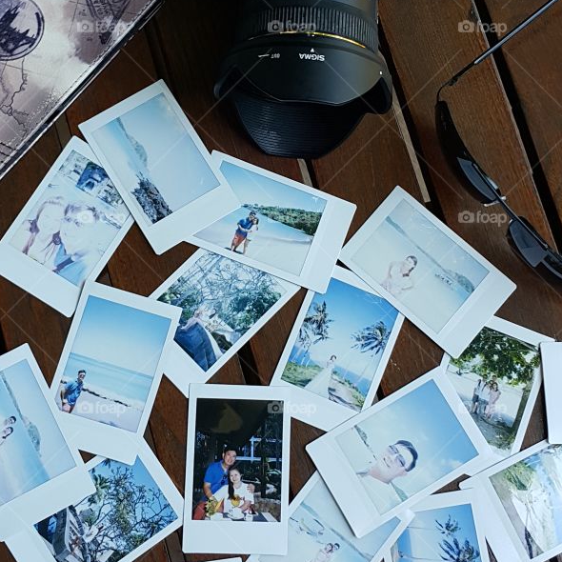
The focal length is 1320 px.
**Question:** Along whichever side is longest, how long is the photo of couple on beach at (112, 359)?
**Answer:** Approximately 3.1 inches.

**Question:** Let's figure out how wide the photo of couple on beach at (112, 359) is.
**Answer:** Approximately 2.1 inches.

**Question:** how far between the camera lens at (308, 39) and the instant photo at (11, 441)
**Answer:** Approximately 10.4 inches.

